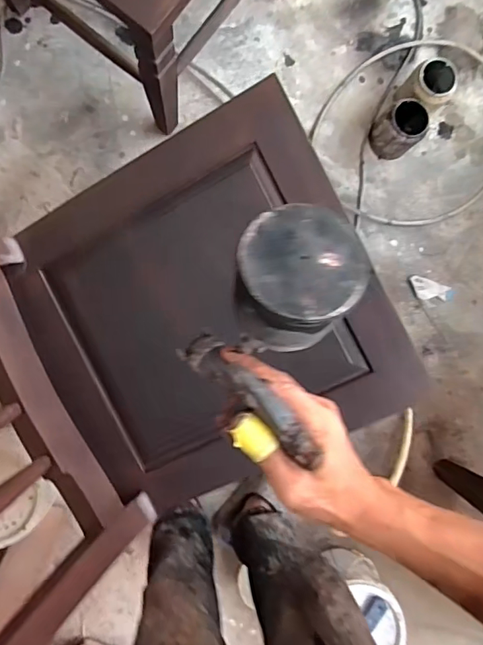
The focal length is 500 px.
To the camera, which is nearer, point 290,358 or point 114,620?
point 290,358

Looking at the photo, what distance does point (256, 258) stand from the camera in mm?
291

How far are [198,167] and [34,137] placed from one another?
2.255 ft

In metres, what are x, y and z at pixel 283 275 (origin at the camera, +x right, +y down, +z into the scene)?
(0.025, -0.027, 0.290)

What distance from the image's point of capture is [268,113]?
2.084 feet

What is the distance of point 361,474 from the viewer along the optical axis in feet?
1.288

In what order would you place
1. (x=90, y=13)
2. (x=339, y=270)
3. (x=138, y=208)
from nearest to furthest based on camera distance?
(x=339, y=270) → (x=138, y=208) → (x=90, y=13)

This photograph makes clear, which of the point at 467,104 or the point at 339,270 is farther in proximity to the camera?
the point at 467,104

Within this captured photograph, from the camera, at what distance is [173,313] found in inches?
28.39

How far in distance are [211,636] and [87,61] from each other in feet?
3.765

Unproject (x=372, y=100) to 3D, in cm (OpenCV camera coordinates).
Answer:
(32.3, -54.6, 120.7)

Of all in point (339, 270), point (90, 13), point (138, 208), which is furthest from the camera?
point (90, 13)

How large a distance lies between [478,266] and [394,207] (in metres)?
0.265

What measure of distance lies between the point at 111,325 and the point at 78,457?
18.0 cm

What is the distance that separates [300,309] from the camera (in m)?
0.284

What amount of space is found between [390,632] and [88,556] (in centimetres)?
71.0

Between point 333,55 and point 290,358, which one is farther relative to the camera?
point 333,55

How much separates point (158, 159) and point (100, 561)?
0.511 metres

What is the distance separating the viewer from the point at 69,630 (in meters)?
1.174

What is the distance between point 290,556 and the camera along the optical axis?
0.909 meters

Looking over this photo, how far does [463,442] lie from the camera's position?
1219 millimetres

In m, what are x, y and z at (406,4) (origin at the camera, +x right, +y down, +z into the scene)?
(0.412, -0.796, 1.213)

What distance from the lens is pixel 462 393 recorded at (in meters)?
1.227
